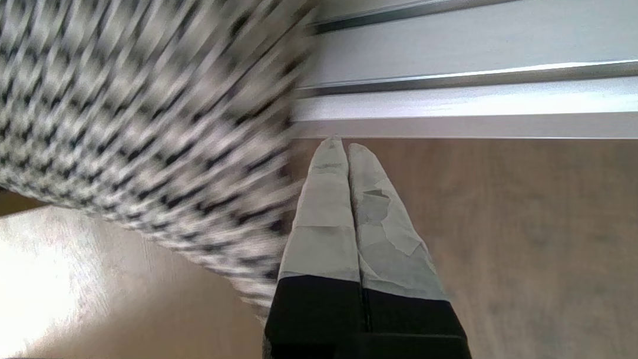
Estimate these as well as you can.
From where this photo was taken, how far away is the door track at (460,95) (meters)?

approximately 0.222 m

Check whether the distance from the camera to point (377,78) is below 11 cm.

no

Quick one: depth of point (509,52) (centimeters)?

approximately 20.1 cm

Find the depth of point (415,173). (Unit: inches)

approximately 11.7 in

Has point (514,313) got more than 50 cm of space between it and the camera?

no

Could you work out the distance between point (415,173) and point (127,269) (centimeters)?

approximately 47.5 cm

